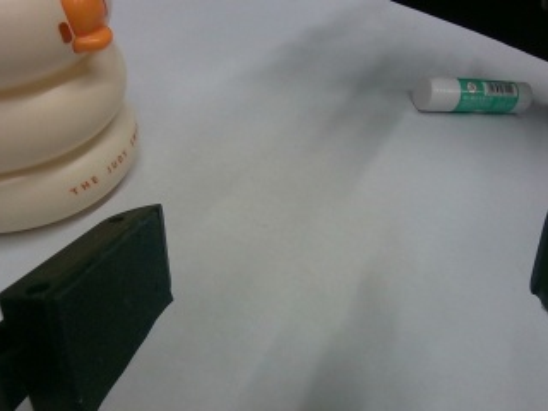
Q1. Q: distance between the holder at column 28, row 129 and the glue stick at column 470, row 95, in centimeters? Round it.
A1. Close to 27 centimeters.

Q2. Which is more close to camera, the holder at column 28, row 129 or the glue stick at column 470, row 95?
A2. The holder, by the look of it.

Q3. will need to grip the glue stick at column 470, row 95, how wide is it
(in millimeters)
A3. roughly 24 millimeters

